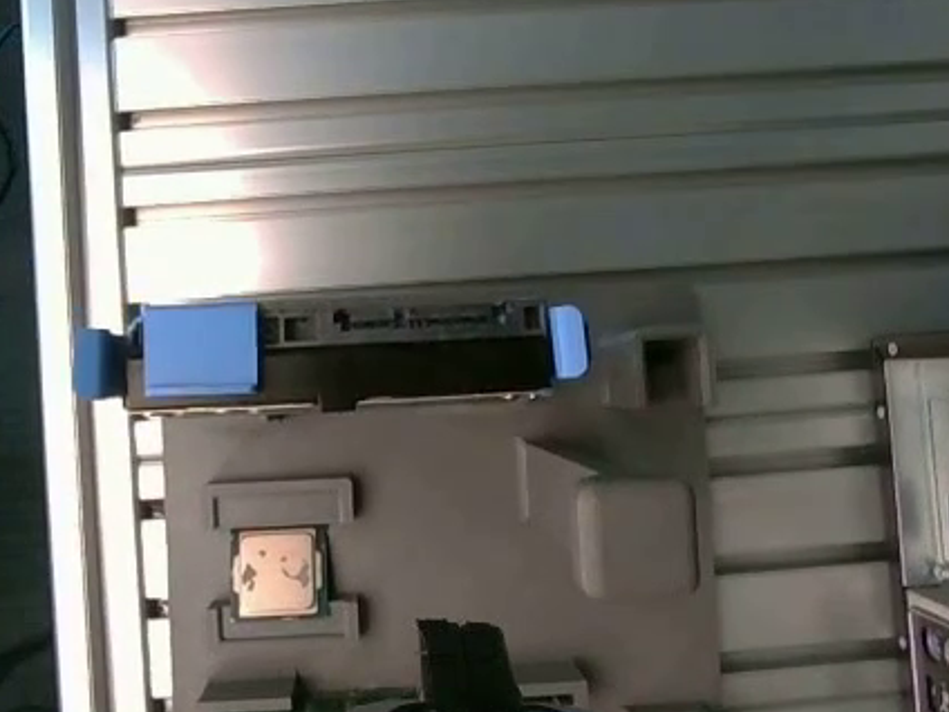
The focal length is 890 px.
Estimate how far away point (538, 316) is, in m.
0.209
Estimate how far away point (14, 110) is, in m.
1.187
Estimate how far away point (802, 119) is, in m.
0.371
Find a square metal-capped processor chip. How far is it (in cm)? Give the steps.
Location: (274, 558)
Opposite edges: (233, 574), (321, 574)
Span in pixels = 321 - 233 = 88 px
Physical span ≈ 3.4 cm
Distance = focal length * physical span / span in pixels = 890 * 3.4 / 88 = 34.4 cm
